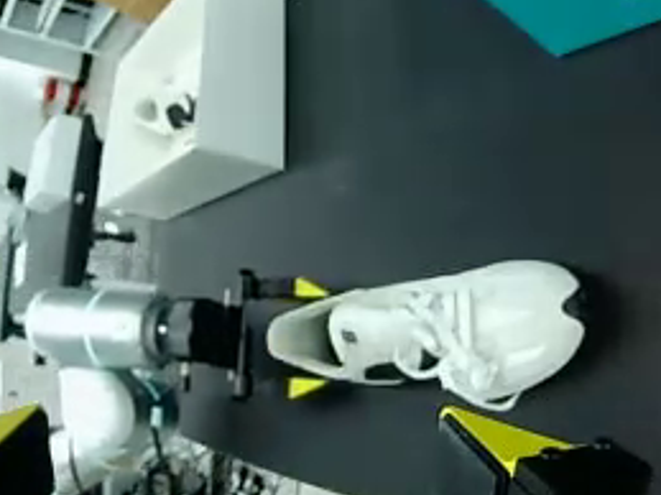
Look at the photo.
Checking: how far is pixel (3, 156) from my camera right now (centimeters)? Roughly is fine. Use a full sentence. From where the picture was taken, pixel (3, 156) is about 417cm away.
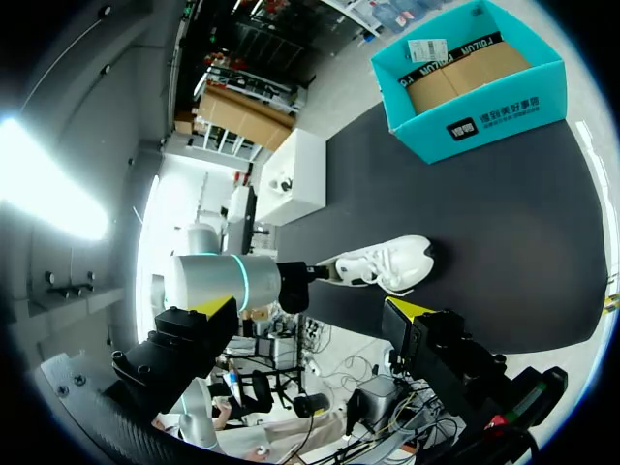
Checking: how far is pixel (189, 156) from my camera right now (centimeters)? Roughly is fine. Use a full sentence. From where the picture was taken, pixel (189, 156) is about 430cm away.
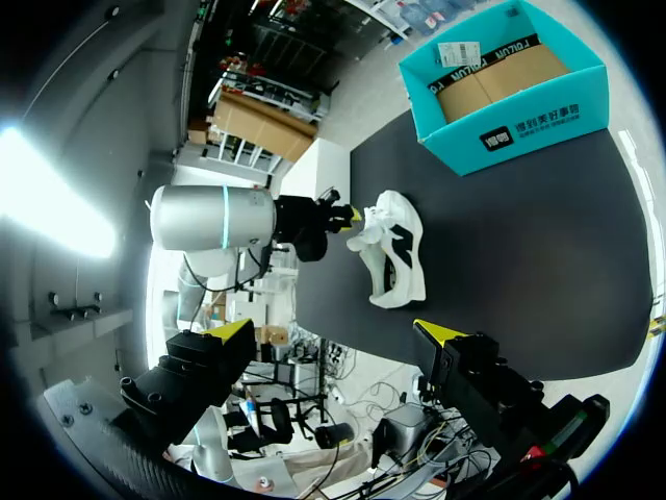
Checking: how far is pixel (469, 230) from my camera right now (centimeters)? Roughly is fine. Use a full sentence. From where the picture was taken, pixel (469, 230) is about 38cm away.
